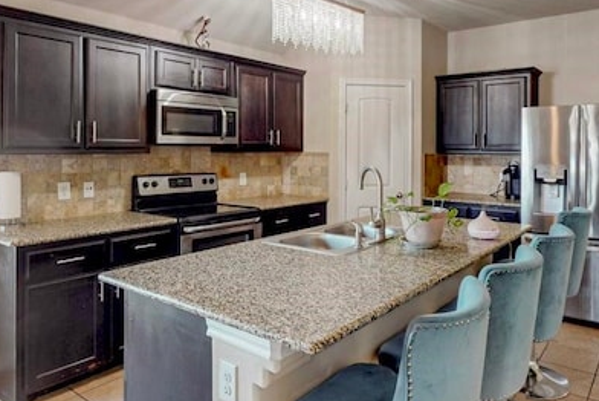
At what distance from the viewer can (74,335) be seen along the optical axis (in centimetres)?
293

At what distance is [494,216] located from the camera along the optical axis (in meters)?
4.09

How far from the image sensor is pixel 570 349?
3.23 meters

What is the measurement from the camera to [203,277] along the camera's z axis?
1797 mm

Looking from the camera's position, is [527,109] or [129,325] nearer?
[129,325]

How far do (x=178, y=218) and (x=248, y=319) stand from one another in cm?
215

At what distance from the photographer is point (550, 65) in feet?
14.1

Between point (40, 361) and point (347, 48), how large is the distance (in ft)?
8.19

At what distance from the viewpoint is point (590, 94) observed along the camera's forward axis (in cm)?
411

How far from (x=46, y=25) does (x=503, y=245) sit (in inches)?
115

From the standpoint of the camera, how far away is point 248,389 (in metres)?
1.45

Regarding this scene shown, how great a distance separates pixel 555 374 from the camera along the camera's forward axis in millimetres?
2843

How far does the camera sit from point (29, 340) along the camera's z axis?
276cm

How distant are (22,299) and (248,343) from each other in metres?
1.86

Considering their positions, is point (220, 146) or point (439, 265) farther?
point (220, 146)

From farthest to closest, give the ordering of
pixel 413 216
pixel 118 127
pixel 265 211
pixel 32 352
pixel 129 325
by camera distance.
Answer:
pixel 265 211 > pixel 118 127 > pixel 32 352 > pixel 413 216 > pixel 129 325

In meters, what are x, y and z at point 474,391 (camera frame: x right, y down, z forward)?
(0.48, 0.52, 1.31)

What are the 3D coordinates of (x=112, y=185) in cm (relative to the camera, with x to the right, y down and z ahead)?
(-137, -12, 366)

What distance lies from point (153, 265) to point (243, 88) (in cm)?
248

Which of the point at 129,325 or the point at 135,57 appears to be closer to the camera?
the point at 129,325

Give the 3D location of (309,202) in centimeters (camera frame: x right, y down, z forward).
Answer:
(10, 1, 439)

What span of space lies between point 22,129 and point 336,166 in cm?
262

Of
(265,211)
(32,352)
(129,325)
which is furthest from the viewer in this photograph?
(265,211)
